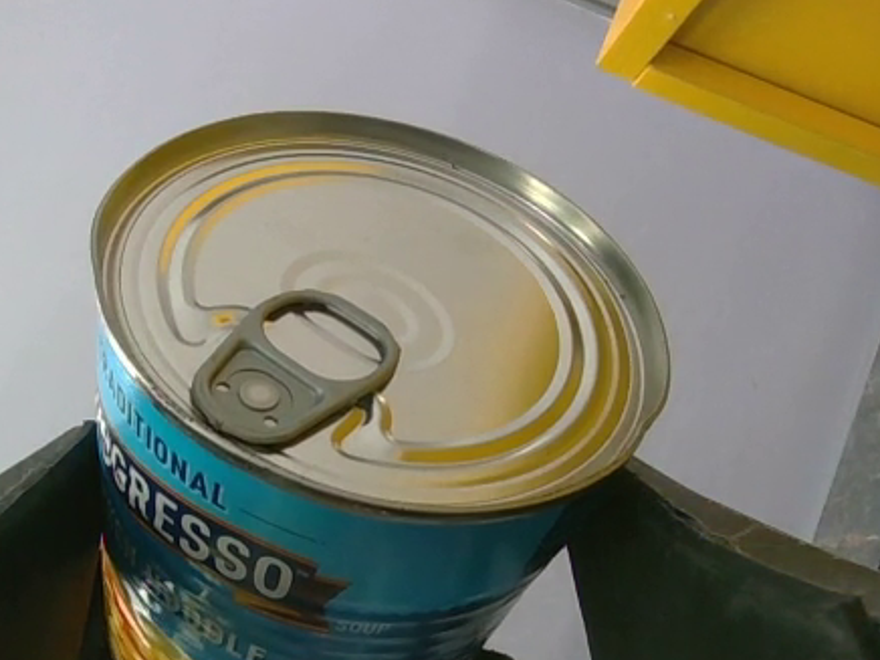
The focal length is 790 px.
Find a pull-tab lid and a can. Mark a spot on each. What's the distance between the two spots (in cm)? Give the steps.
Pull-tab lid: pixel (521, 388), depth ≈ 10.6 cm
Can: pixel (378, 348), depth ≈ 10.6 cm
Offset across the image ≈ 2.0 cm
Depth offset = 10.6 − 10.6 = 0.0 cm
Straight-line distance = √(offset across the image² + depth offset²) = √(2.0² + 0.0²) = 2.0 cm
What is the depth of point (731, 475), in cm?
69.4
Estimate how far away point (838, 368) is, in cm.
68.8
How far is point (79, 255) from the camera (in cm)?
70.6
